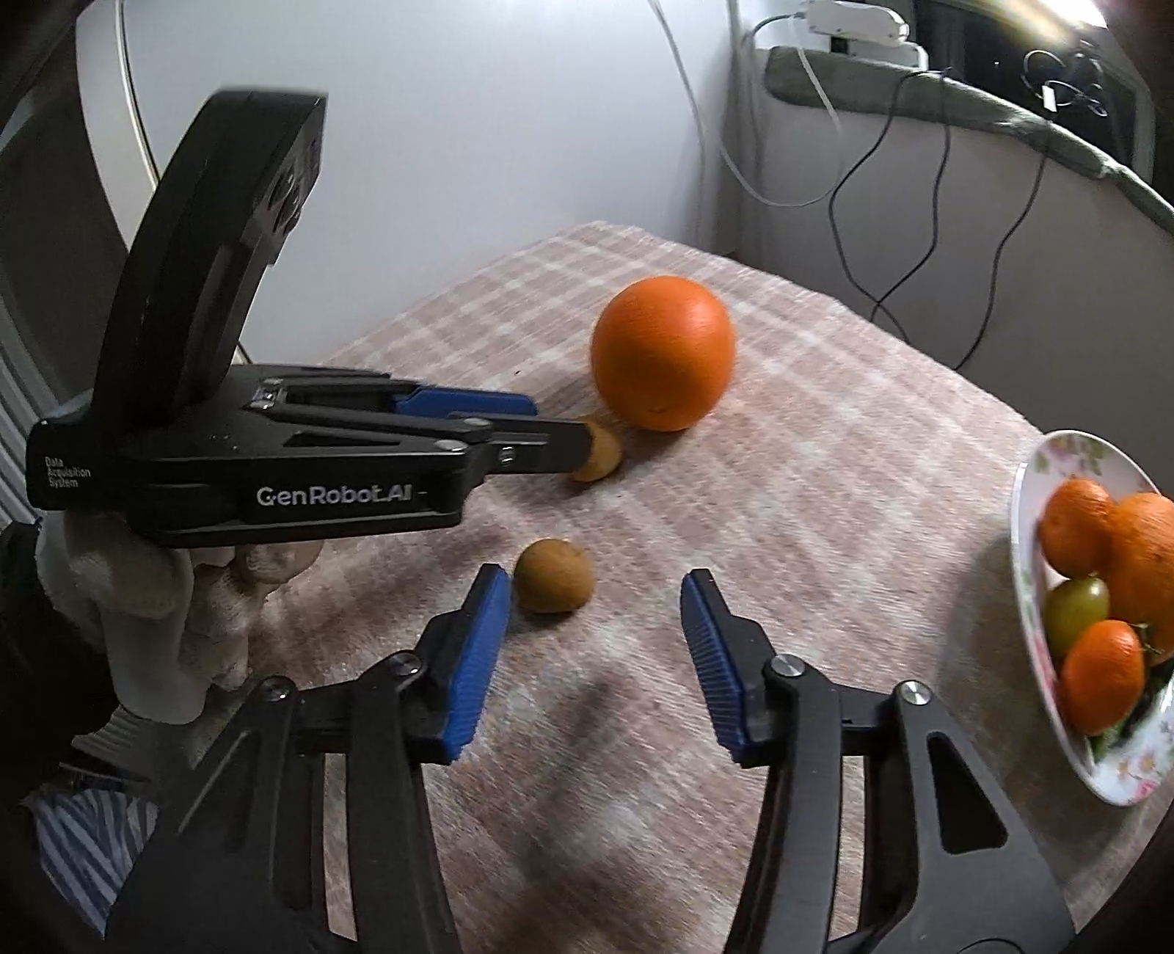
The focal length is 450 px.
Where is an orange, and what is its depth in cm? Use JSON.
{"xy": [662, 343], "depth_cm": 16.7}
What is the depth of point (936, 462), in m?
0.168
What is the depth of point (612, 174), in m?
0.405
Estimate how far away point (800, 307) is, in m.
0.257
